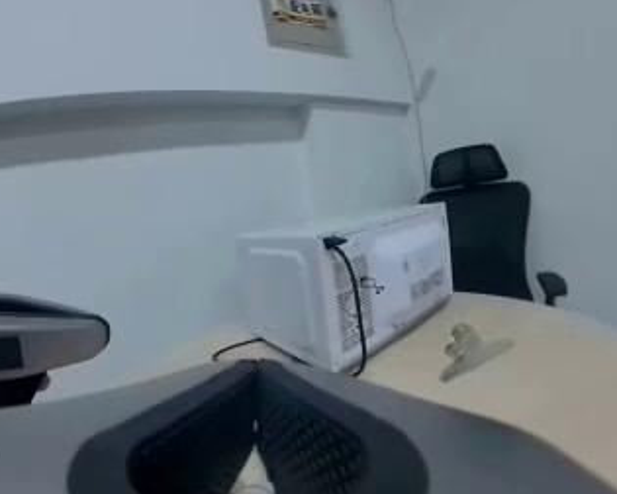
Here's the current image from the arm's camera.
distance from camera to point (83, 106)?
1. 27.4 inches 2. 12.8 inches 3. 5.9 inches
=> 1. 27.4 inches
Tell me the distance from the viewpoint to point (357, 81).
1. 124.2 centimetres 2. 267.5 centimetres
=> 1. 124.2 centimetres
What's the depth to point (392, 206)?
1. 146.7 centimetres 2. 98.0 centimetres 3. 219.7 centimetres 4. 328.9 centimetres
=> 1. 146.7 centimetres
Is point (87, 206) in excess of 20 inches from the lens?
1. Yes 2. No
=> 1. Yes
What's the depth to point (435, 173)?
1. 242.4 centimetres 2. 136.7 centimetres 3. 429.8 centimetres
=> 2. 136.7 centimetres
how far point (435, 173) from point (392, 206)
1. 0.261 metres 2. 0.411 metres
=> 1. 0.261 metres
